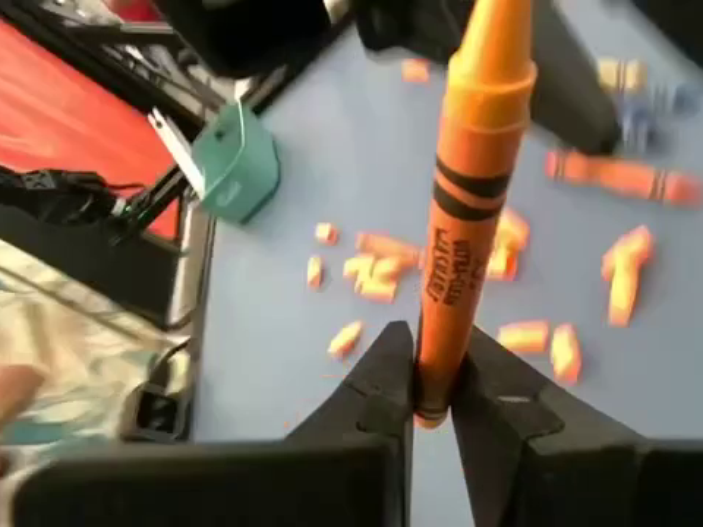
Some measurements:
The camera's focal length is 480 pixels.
**Looking from the camera, how much further away is the surface at (402, 248) than the surface at (484, 374)?**
0.279 m

**What is the Euclidean distance between the surface at (402, 248) and the surface at (557, 65)?**
0.267 m

**Give an estimate of the distance between the surface at (41, 401) and the surface at (406, 62).**
1.924 m

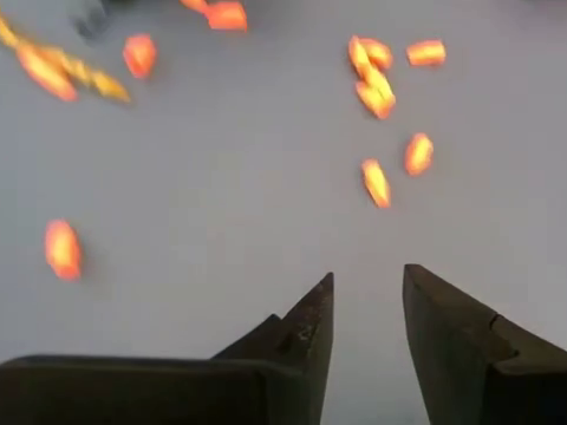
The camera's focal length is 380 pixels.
**What is the Euclidean distance between the surface at (152, 339) and the surface at (378, 32)?**
0.254 m

**Give an estimate of the distance between the surface at (196, 266) and the surface at (561, 96).**
0.304 m

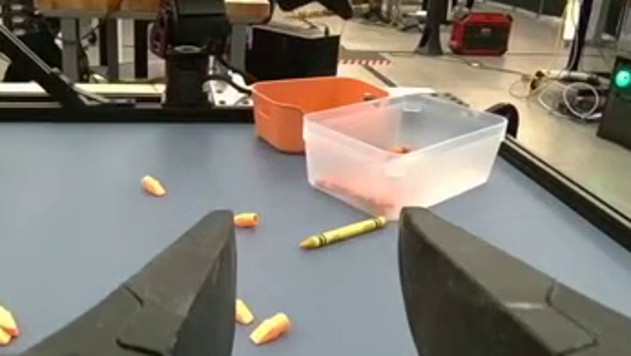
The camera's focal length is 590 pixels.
**What is the Euclidean distance between the surface at (376, 59) and the surface at (403, 114)?**
3.868 m

**Give an estimate of the distance between the surface at (418, 238) and the surface at (157, 263).**
0.041 m

